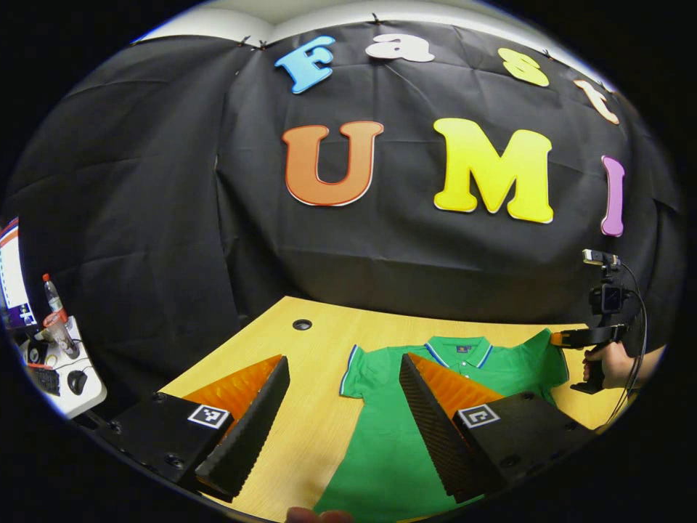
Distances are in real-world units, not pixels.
What's the as-the-crow-flies distance from point (337, 405) to point (420, 353)? Reply in plain English.
Around 23.2 cm, point to point.
When you look at this picture and think about how far things are from the camera, which would you say is nearer, point (382, 392) or point (507, 330)? Reply in plain English.
Looks like point (382, 392).
Say the depth of point (337, 405). Reply in plain English.
That's 31.2 cm.
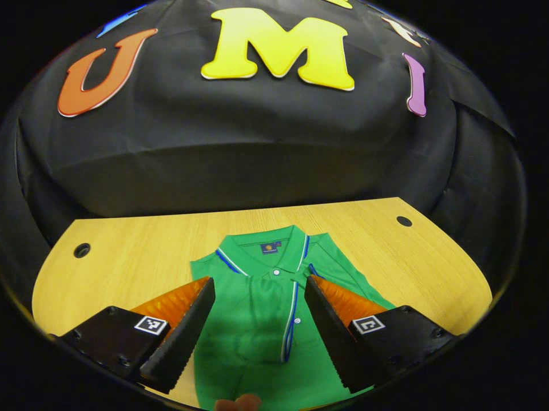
What's the as-the-crow-flies distance from the tabletop near (137, 257) to point (132, 223)? Reply in plain English.
Around 12.7 cm, point to point.
When you look at this picture and think about how far things are from the camera, which would you say is nearer, the tabletop near (137, 257) or the shirt near (263, 319)? Reply in plain English.
Looks like the shirt.
Say the depth of point (347, 87). Reply in plain English.
That's 30.9 cm.
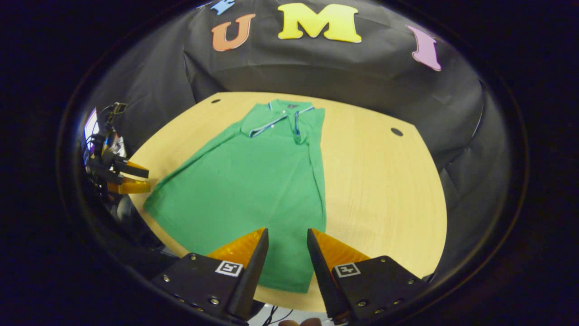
What's the as-the-crow-flies distance from the wooden table near (384, 181) to point (350, 235)? Reply in plain English.
Around 16.8 cm, point to point.
When you look at this picture and think about how far things are from the camera, which would you say is nearer, the wooden table near (384, 181) or point (316, 63)? Reply in plain English.
Looks like the wooden table near (384, 181).
Say the depth of point (350, 235). Reply in plain English.
That's 21.0 cm.
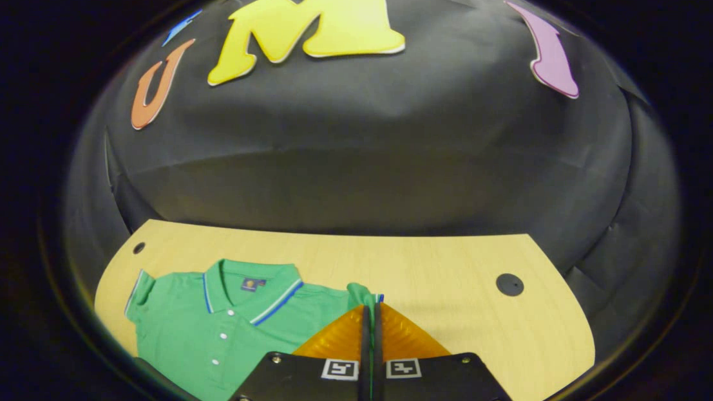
What's the as-the-crow-flies distance from the desk near (440, 270) to point (303, 334)? Reply in plain English.
Around 22.2 cm, point to point.
When you look at this picture and think about how far things are from the camera, which would you say is nearer, point (303, 334) or the desk near (440, 270)? Reply in plain English.
Looks like point (303, 334).
Say the depth of point (471, 197). Reply in plain English.
That's 31.6 cm.
